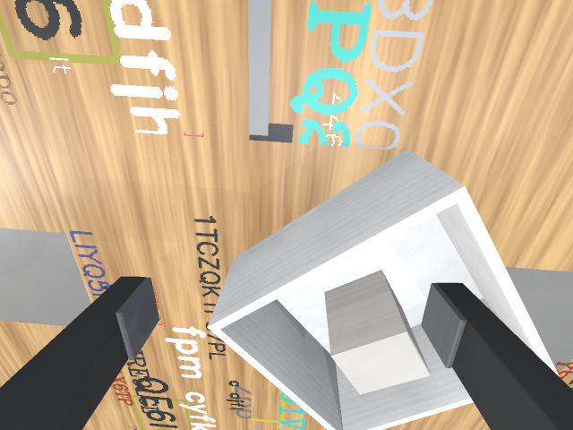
- the tray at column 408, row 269 left/right from fingers: 6.3 centimeters to the right
- the point at column 498, row 237 L-R distance from jaws: 10.5 centimeters to the right
- the block camera depth: 11.7 centimeters
- sideways offset of the block from fingertips: 3.6 centimeters to the right
- end effector to the tray axial: 4.7 centimeters
- the block height off gripper centerline, wrist view: 2.7 centimeters down
- fingertips to the point at column 299, row 418: 0.8 centimeters to the right, 17.2 centimeters down, 6.5 centimeters forward
- the point at column 203, row 408 alignment move from the gripper axis: 7.1 centimeters to the left, 16.6 centimeters down
